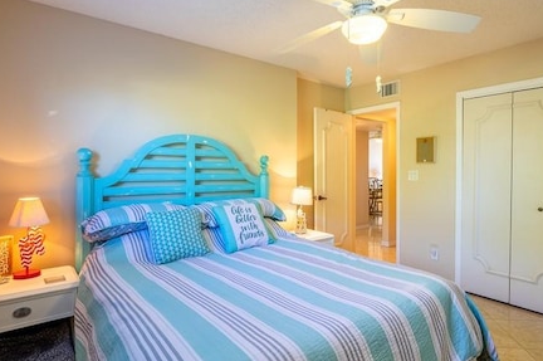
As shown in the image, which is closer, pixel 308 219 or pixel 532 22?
pixel 532 22

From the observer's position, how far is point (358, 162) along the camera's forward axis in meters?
7.00

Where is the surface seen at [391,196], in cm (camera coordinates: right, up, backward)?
(205, -28, -539)

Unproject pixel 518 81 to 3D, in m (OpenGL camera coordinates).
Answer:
(2.22, 0.89, -2.73)

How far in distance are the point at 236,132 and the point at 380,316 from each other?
2.44 metres

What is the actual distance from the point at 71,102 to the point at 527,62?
371 cm

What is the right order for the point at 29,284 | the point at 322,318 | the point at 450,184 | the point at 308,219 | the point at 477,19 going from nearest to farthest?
the point at 322,318
the point at 477,19
the point at 29,284
the point at 450,184
the point at 308,219

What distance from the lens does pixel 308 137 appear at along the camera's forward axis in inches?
159

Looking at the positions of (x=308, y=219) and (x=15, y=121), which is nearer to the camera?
(x=15, y=121)

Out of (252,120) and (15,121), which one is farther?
(252,120)

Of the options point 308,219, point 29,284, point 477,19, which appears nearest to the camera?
point 477,19

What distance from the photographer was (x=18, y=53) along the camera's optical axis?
8.15 feet

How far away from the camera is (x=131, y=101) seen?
285cm

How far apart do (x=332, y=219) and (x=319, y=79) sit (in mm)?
1742

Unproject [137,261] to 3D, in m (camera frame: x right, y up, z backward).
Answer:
(-0.80, -0.50, -2.17)

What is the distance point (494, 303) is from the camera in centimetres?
291

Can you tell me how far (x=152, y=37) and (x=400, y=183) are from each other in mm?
2895

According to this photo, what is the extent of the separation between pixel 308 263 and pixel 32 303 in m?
1.58

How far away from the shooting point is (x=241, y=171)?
10.8ft

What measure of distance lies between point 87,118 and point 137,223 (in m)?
0.92

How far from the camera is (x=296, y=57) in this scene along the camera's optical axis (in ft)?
10.9

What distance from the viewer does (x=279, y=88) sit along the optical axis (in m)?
3.65

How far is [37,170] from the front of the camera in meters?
2.53
